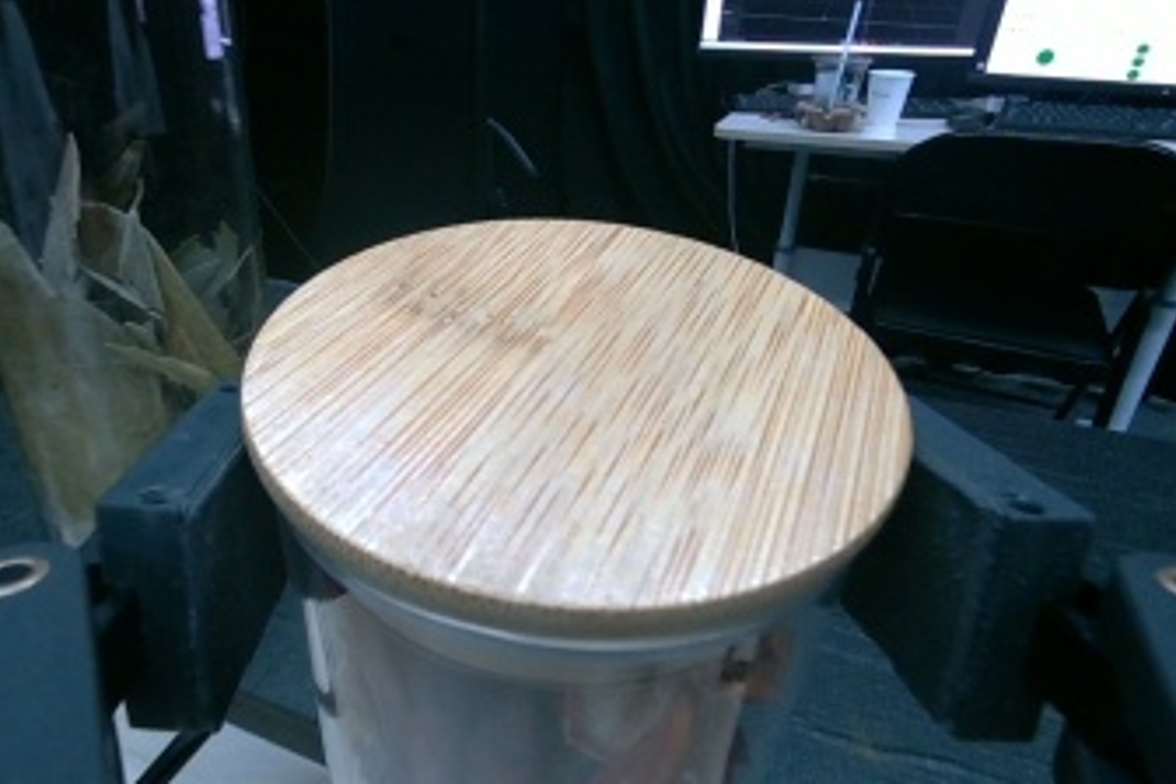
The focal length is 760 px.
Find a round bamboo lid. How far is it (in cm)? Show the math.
Position in the image: (579, 425)
Edges: (246, 430), (908, 430)
Apparent span = 908 - 246 = 662 px
Physical span ≈ 5.3 cm
Distance from the camera = focal length * physical span / apparent span = 760 * 5.3 / 662 = 6.1 cm
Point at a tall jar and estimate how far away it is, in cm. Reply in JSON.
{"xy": [64, 40], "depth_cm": 13.2}
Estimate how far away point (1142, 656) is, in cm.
5.3
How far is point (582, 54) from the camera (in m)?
2.058
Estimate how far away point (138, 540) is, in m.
0.063
